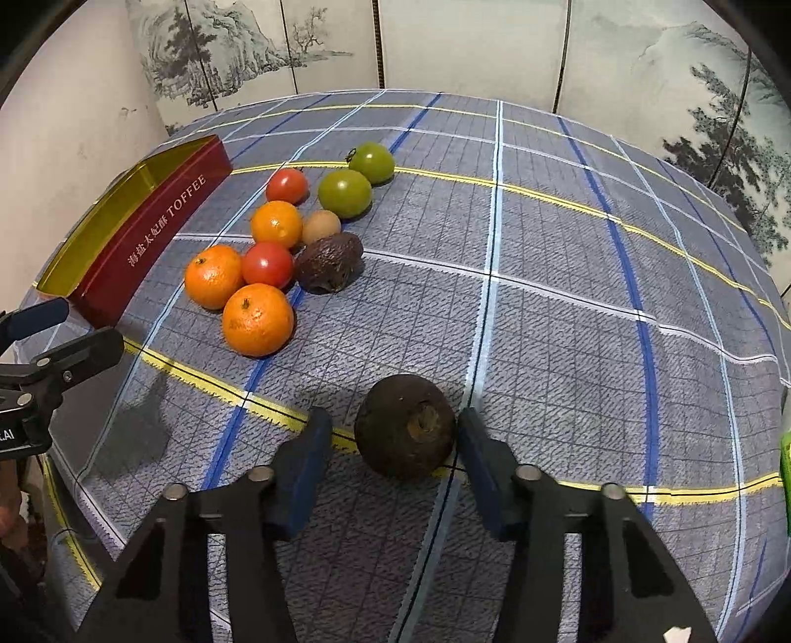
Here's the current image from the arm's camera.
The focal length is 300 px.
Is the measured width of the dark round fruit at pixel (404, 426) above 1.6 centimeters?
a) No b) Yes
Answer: b)
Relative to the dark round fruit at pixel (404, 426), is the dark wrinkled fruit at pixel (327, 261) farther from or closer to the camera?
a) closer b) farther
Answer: b)
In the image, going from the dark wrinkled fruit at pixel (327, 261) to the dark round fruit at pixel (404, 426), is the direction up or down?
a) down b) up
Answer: a)
